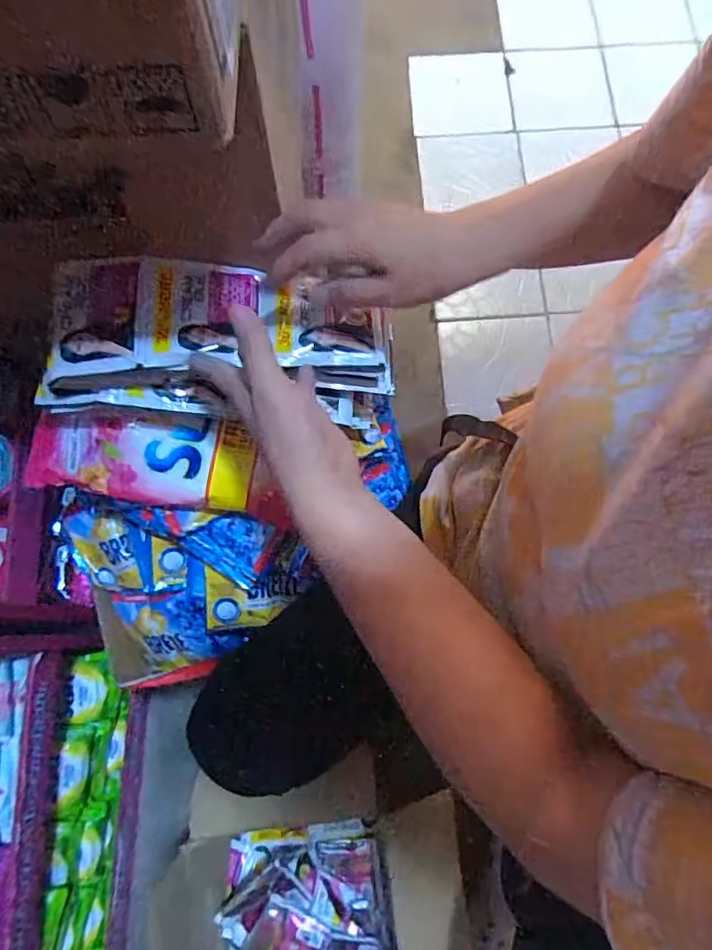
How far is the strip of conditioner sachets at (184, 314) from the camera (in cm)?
44.5
